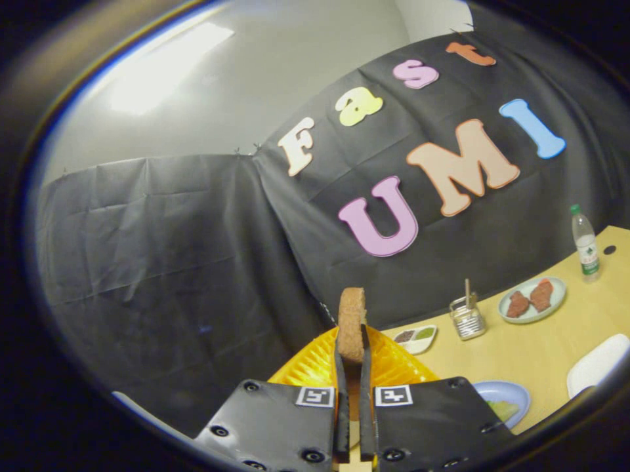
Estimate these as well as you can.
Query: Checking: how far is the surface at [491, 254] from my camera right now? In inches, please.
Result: 23.1 in.
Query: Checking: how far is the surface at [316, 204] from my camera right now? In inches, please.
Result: 42.4 in.
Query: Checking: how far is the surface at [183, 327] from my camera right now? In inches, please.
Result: 22.9 in.
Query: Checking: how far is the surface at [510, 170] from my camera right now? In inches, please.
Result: 19.8 in.
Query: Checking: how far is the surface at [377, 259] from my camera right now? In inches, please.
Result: 34.9 in.
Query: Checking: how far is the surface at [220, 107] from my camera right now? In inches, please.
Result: 46.5 in.
